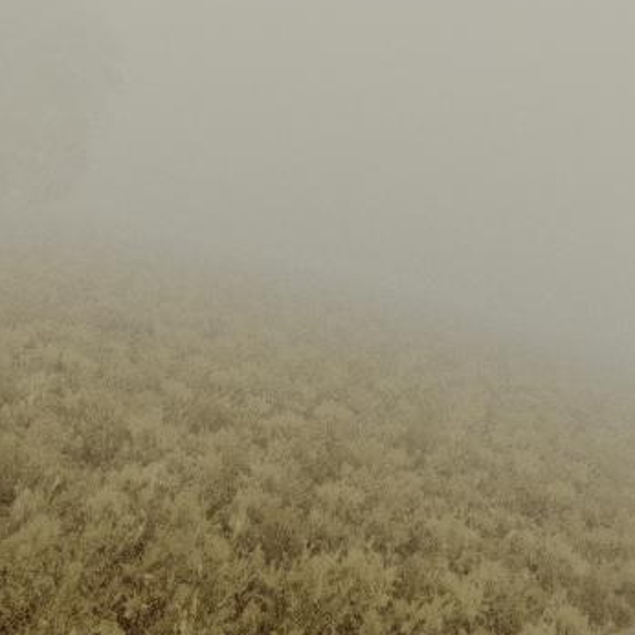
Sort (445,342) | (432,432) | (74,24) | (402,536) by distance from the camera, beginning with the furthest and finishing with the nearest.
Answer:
(74,24), (445,342), (432,432), (402,536)

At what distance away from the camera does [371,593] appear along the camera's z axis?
5.43 metres

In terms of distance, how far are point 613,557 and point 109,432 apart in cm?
680

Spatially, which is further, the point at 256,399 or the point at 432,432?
the point at 432,432

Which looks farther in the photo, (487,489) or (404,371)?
(404,371)

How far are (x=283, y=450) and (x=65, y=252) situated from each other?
63.0ft

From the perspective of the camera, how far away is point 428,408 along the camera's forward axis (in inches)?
523

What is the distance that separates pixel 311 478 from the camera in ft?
26.9

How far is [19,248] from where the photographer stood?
22.0m

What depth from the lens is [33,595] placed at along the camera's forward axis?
4.68m

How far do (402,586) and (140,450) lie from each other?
346 cm

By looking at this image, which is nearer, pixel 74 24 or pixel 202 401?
pixel 202 401

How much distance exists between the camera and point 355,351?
1819 cm

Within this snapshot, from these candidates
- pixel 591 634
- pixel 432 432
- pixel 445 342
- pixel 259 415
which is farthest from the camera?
pixel 445 342

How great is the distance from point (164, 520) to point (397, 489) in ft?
10.2

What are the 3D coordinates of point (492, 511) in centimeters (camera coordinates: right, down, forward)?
(245, 258, 841)

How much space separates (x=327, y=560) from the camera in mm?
5556

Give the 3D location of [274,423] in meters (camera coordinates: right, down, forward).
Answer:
(-0.57, 1.47, 9.16)

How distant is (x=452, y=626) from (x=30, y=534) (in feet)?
12.0
